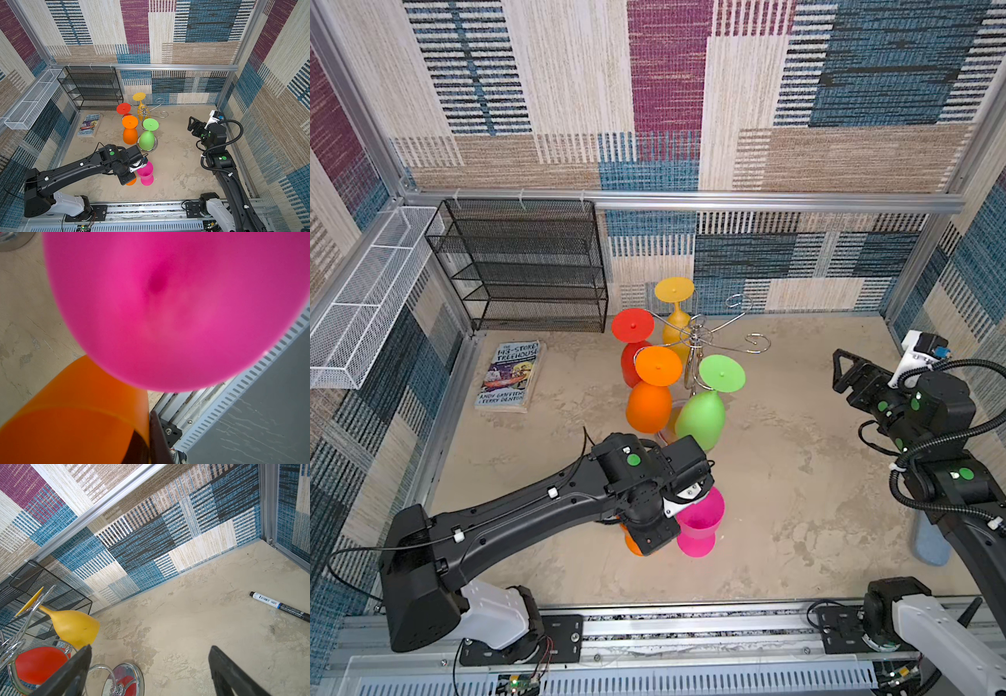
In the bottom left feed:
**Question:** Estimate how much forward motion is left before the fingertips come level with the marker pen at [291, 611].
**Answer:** 7.1in.

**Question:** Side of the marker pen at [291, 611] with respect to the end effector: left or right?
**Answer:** Going by the photo, right.

